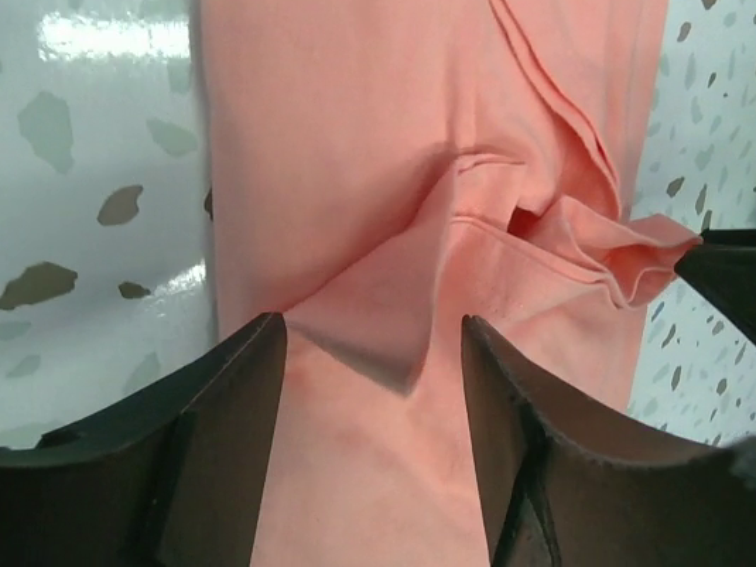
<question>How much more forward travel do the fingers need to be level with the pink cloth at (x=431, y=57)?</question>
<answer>8.5 cm</answer>
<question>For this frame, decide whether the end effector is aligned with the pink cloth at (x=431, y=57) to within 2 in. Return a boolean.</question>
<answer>true</answer>
